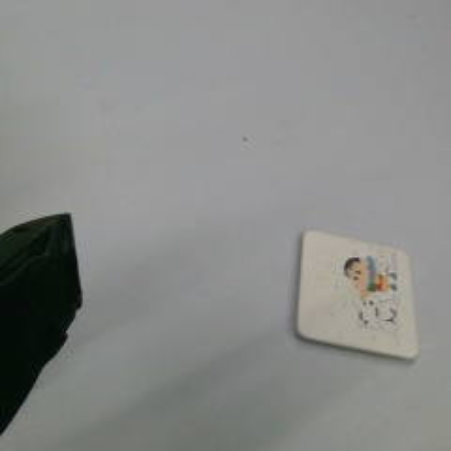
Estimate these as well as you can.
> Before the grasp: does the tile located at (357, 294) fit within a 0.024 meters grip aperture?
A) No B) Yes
A
